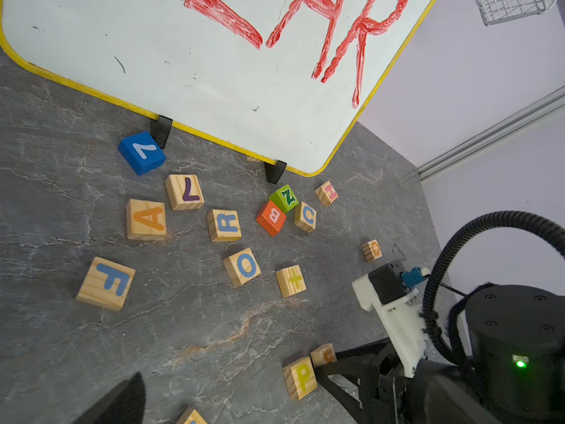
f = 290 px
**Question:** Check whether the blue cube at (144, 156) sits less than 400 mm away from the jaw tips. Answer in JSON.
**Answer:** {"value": true}

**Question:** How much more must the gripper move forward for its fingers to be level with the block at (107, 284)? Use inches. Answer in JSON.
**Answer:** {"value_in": 4.6}

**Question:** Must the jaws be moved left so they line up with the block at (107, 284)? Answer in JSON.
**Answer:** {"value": true}

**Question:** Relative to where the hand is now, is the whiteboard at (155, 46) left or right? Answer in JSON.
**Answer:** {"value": "left"}

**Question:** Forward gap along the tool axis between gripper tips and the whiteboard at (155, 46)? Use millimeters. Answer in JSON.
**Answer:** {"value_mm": 233}

